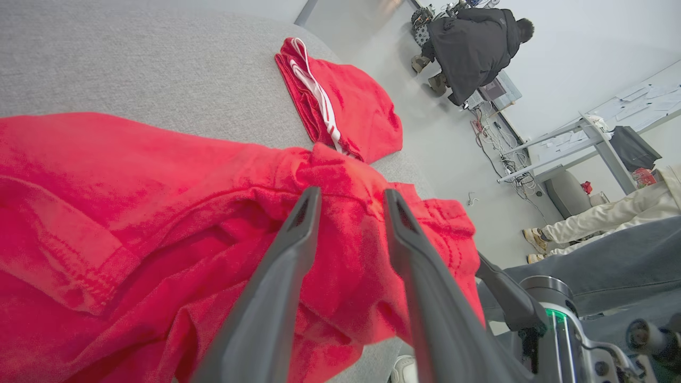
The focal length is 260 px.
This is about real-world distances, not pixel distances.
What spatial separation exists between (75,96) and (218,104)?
9.9 cm

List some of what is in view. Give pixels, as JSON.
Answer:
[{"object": "dark jacket", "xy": [468, 48]}]

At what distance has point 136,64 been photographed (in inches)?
7.77

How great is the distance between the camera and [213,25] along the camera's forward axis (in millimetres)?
277

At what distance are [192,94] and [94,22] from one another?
86 mm

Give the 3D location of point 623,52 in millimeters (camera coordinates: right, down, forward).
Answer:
(2543, -1172, 2144)

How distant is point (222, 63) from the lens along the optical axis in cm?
26.1

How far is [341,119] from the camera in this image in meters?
0.32

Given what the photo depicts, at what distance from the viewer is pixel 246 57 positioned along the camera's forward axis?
11.41 inches

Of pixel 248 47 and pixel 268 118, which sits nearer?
pixel 268 118

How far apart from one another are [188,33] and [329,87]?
0.16 meters

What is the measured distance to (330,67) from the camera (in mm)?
352

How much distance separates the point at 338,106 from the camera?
1.067ft

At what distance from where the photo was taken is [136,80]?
192 mm

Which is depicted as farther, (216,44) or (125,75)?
(216,44)

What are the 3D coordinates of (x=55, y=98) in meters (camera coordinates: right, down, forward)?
(-0.176, -0.053, 0.151)

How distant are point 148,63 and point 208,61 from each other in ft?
0.19

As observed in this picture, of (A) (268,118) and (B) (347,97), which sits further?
(B) (347,97)
